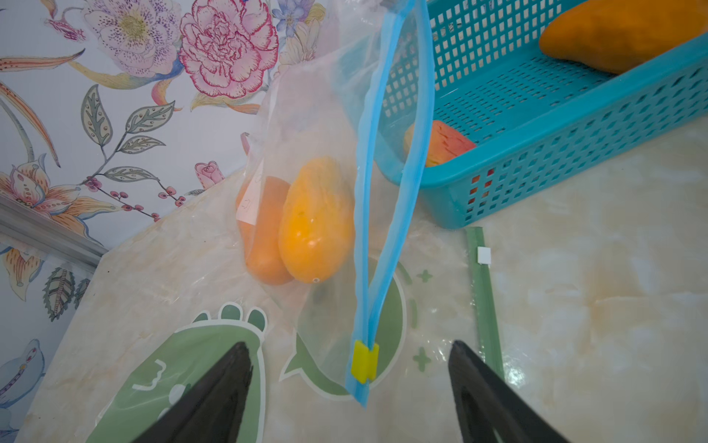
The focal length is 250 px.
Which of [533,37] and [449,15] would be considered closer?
[449,15]

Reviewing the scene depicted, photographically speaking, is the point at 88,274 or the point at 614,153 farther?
the point at 88,274

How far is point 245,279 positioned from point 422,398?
0.216 m

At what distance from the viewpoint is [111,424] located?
0.788 ft

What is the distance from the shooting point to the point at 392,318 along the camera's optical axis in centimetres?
20.2

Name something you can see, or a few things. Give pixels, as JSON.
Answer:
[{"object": "zip-top bag", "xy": [306, 115]}, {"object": "mango", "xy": [316, 218]}, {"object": "yellow slider", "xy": [364, 362]}]

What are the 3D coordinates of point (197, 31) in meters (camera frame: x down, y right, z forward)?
(-0.251, -0.223, 0.362)

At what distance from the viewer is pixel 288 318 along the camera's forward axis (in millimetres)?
237

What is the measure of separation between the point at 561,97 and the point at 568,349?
0.243 metres

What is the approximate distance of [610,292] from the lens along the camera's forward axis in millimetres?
159

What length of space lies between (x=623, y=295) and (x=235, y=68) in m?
0.510

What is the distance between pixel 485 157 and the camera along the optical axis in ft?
0.423

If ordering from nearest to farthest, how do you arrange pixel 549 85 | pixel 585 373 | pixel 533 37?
pixel 585 373
pixel 549 85
pixel 533 37

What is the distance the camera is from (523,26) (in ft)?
1.038

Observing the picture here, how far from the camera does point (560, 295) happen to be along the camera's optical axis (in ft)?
0.551

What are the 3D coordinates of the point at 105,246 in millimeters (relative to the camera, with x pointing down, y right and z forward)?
(58, -495, 500)

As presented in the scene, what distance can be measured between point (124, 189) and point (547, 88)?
0.662 metres

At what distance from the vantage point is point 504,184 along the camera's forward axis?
17.8 centimetres
